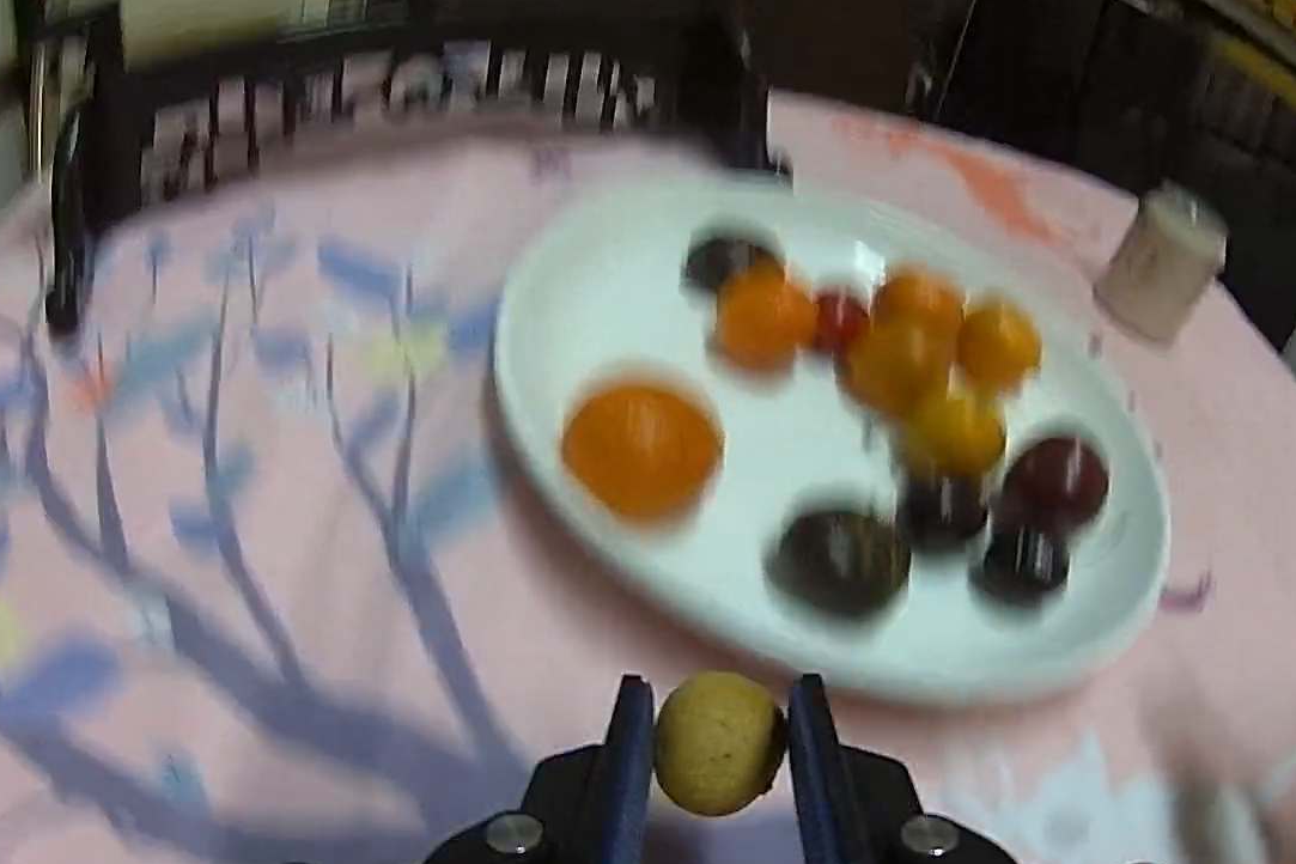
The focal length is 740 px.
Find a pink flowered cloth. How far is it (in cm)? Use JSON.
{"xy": [181, 604], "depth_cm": 17.1}
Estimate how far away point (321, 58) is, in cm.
26.6
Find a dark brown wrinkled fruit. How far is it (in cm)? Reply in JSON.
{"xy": [839, 561], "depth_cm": 19.7}
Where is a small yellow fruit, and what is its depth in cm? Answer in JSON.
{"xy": [719, 723], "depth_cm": 11.7}
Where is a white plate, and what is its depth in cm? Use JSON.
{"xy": [594, 302], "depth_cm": 26.7}
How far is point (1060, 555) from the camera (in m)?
0.220
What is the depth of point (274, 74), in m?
0.258
